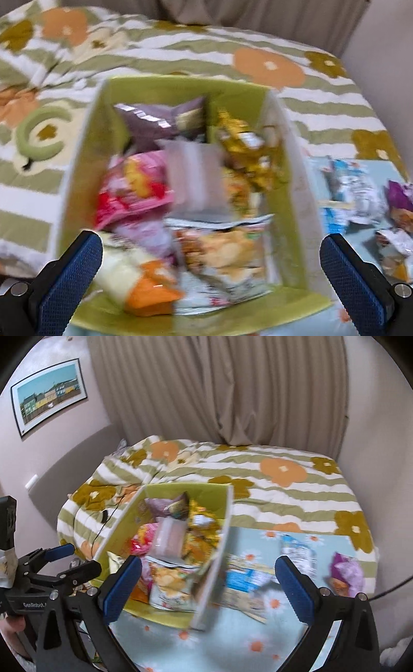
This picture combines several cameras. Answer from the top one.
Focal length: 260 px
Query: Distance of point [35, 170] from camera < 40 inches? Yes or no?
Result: Yes.
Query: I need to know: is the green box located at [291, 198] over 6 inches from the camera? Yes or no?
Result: Yes.
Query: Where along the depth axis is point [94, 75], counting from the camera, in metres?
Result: 0.786
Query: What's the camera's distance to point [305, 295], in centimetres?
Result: 23.1
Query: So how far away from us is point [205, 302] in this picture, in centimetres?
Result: 26.8
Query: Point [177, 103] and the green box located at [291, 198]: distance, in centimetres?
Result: 20.5
